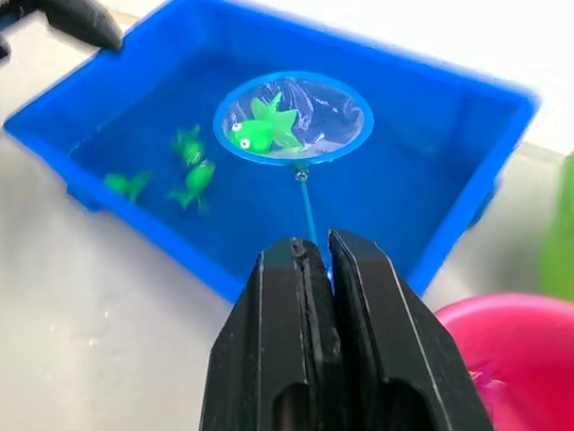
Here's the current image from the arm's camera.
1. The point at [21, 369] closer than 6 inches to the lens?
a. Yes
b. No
b
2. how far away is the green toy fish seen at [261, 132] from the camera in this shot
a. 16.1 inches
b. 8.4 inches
b
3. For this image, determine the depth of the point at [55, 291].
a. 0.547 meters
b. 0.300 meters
b
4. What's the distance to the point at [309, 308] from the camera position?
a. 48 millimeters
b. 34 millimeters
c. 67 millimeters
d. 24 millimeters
c
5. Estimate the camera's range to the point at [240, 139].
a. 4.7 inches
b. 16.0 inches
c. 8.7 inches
c
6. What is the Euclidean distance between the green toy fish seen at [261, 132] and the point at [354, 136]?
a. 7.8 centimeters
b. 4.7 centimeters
b
